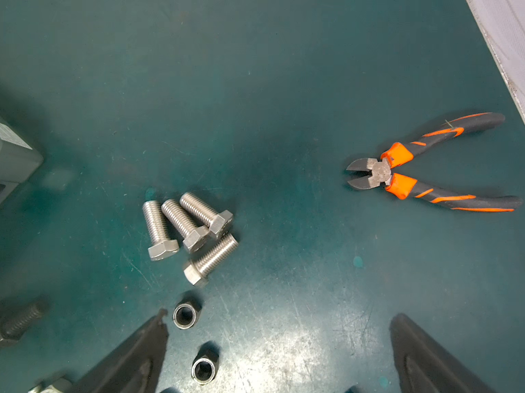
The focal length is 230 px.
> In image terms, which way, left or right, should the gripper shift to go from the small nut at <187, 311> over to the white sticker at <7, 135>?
left
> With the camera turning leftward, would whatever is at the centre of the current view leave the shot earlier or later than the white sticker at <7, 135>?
earlier
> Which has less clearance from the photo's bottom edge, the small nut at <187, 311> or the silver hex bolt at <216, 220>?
the small nut
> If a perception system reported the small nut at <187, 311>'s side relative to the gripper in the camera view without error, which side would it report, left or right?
left
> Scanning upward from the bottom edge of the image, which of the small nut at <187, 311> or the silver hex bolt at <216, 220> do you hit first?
the small nut
